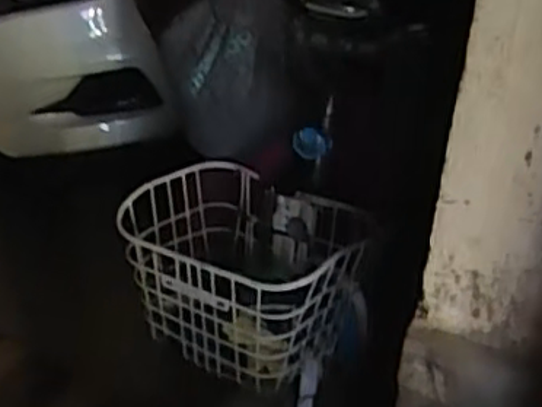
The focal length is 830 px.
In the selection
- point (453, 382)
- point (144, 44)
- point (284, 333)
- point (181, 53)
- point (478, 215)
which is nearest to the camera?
point (478, 215)

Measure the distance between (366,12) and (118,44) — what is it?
0.96 m

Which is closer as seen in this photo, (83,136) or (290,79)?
(290,79)

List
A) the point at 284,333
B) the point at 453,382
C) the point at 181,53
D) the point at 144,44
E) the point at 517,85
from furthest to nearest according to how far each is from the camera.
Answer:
1. the point at 144,44
2. the point at 181,53
3. the point at 284,333
4. the point at 453,382
5. the point at 517,85

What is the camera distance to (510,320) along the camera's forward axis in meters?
0.82

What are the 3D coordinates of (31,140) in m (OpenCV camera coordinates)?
(-0.603, -0.158, 2.062)

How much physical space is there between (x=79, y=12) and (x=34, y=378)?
0.86 m

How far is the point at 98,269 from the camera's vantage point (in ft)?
7.45

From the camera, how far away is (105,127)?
6.821 feet

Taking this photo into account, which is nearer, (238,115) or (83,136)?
(238,115)

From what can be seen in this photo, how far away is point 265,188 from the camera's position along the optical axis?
1323 mm

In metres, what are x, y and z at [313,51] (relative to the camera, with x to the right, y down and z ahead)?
(0.062, -0.219, 1.206)

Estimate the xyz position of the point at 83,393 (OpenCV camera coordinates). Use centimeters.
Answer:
(-41.8, 42.3, 184.4)

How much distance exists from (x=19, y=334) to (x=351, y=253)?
4.821 ft

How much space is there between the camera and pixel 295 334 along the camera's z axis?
3.731 ft

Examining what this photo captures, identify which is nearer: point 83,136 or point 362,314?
point 362,314

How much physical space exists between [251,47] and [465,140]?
51.3 centimetres

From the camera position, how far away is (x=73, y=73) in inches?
77.50

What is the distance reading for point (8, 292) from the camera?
2.33 m

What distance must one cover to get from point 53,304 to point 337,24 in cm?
147.0

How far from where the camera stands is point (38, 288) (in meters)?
2.32

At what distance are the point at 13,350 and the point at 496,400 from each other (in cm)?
142.2

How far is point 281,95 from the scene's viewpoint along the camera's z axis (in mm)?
1255
